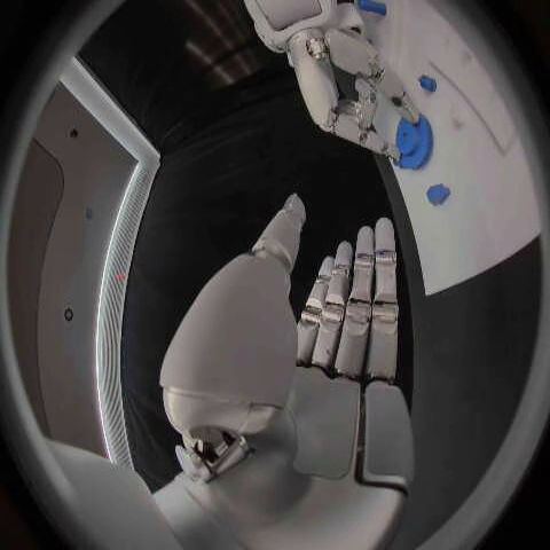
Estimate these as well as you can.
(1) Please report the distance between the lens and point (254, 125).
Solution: 36 inches
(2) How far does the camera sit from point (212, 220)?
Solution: 31 inches
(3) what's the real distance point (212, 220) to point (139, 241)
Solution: 34 inches
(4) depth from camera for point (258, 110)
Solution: 37 inches
